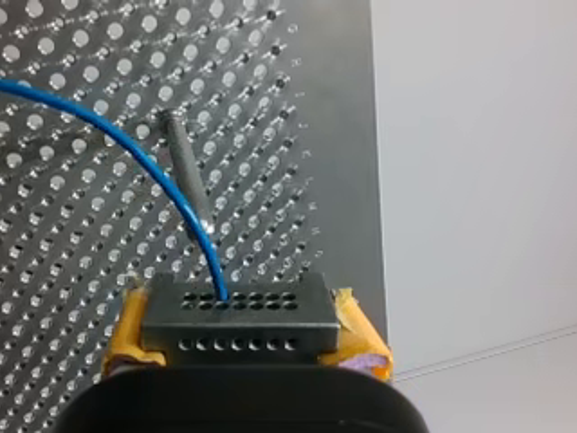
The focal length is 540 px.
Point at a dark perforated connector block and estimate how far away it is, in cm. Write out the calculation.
Pixel: (273, 327)
Edges: (145, 319), (336, 319)
Size in pixels = 336 − 145 = 191 px
Actual size ≈ 4.0 cm
Distance from the camera = focal length × actual size / size in pixels = 540 × 4.0 / 191 = 11.3 cm
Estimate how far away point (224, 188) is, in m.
0.367
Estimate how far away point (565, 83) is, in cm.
111.0
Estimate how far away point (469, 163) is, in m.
1.151
